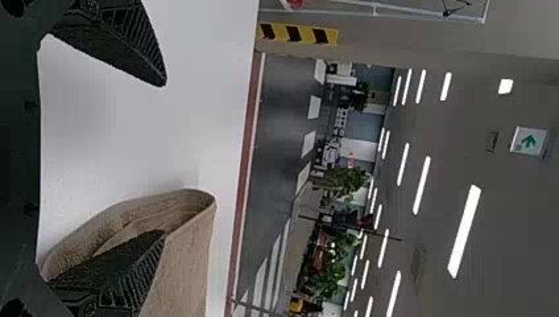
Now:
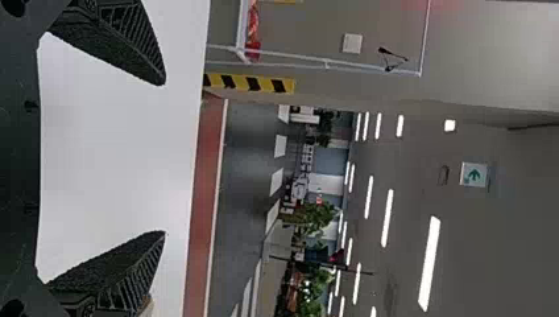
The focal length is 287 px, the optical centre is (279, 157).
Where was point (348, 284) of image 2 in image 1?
[374, 248]
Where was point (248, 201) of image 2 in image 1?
[280, 160]
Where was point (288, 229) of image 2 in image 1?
[317, 191]
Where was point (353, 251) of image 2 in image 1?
[383, 217]
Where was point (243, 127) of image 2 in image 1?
[278, 85]
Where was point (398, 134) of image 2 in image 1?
[443, 97]
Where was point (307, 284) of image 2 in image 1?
[333, 246]
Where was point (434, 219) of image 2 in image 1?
[474, 189]
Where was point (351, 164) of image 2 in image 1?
[386, 130]
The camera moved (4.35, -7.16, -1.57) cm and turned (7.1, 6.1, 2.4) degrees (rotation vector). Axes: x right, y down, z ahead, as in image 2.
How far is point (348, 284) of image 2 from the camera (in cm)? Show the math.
In image 1: (374, 248)
Lens distortion: small
With the camera's turn undone = (374, 248) rotated by (-7.1, -6.1, -2.4) degrees = (349, 282)
Shift in y = 282 - 284 = -2 px, too small to triangulate
Estimated depth ≈ 871.9 cm
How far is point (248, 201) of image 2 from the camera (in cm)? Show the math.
In image 1: (280, 160)
Lens distortion: small
With the camera's turn undone = (280, 160) rotated by (-7.1, -6.1, -2.4) degrees = (250, 197)
Shift in y = 197 - 201 = -4 px, too small to triangulate
Estimated depth ≈ 470.5 cm
